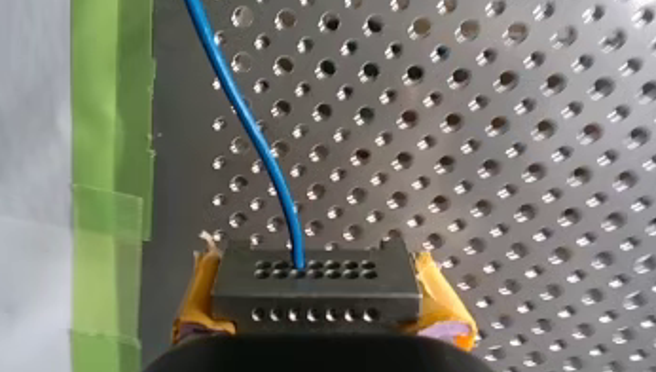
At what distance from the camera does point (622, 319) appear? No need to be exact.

about 292 mm

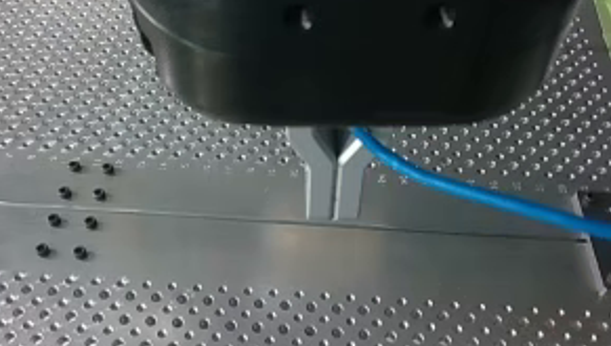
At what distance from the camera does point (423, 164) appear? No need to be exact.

about 590 mm

